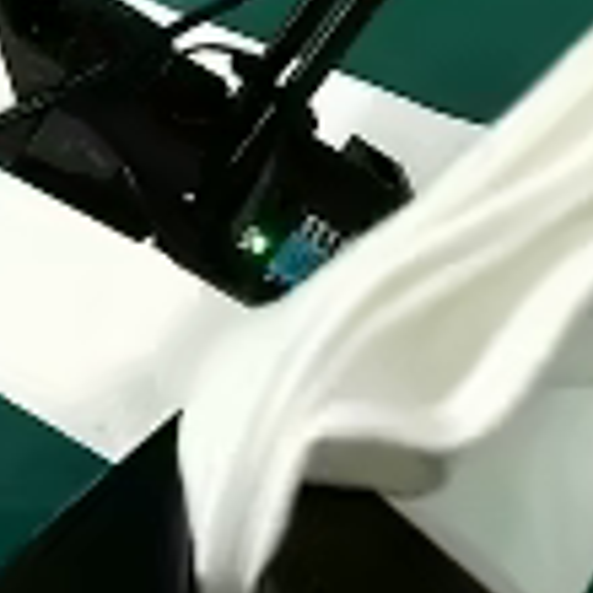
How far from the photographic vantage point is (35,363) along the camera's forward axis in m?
0.598

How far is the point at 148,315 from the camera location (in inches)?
22.44

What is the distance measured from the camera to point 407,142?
52.6cm

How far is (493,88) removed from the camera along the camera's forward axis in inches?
20.18

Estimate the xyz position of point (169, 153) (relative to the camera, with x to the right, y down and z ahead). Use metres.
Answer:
(-0.039, -0.044, 0.381)

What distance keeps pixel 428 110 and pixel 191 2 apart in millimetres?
145

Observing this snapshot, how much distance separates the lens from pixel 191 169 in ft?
1.246

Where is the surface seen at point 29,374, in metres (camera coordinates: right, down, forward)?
(-0.131, 0.039, 0.598)

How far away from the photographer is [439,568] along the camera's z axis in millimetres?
120

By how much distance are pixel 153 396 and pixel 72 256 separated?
0.088 meters

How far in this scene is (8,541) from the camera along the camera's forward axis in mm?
586

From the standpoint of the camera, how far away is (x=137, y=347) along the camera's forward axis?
569mm

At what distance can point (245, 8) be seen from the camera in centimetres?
58.2

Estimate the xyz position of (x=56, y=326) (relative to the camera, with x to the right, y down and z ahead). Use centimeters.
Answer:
(-11.7, 1.5, 59.5)
